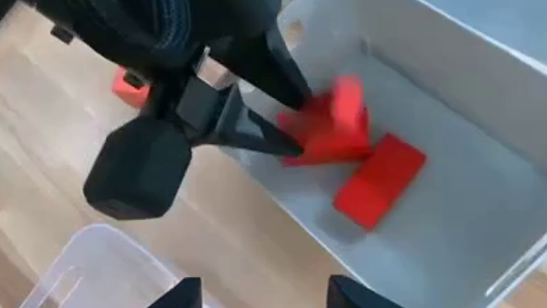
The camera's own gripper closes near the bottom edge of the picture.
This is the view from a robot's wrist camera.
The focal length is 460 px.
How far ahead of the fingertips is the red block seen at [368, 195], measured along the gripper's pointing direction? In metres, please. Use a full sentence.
Projected onto the approach axis, the distance from the fingertips to the red block seen at [368, 195] comes to 0.198 m.
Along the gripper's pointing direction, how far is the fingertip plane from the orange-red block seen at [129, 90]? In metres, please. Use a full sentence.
The gripper's remaining advance to be level with the orange-red block seen at [129, 90] is 0.289 m.
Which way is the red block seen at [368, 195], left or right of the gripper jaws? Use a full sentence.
With respect to the fingers, the red block seen at [368, 195] is located on the right.
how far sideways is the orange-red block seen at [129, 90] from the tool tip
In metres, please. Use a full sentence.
The horizontal offset in the image from the tool tip to the orange-red block seen at [129, 90] is 0.091 m to the left.
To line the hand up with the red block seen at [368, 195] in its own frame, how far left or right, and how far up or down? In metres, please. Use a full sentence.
The alignment correction needed for the red block seen at [368, 195] in the end effector's frame is 0.086 m to the right and 0.039 m down.
